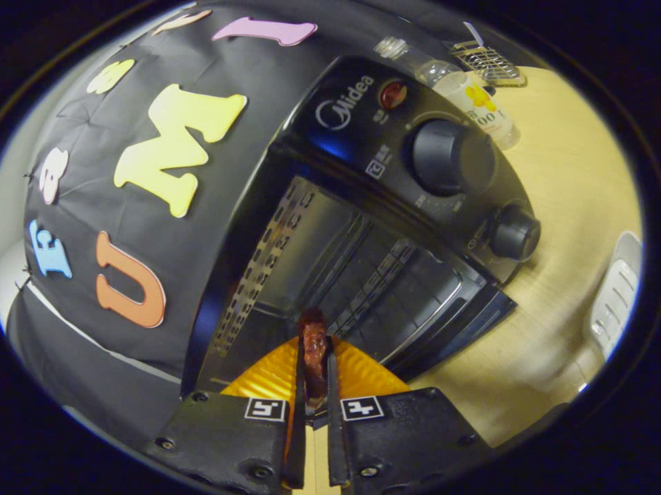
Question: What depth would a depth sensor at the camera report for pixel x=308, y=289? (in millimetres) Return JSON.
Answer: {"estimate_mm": 466}

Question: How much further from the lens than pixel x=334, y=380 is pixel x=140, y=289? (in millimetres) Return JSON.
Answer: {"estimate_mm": 381}

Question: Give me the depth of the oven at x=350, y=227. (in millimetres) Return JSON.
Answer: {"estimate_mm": 494}

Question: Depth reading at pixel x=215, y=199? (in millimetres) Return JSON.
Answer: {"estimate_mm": 447}

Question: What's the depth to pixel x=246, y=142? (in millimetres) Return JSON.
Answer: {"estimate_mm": 415}

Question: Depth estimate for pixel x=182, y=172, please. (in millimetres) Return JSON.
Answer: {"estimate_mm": 410}

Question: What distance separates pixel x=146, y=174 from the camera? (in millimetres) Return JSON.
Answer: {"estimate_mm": 384}

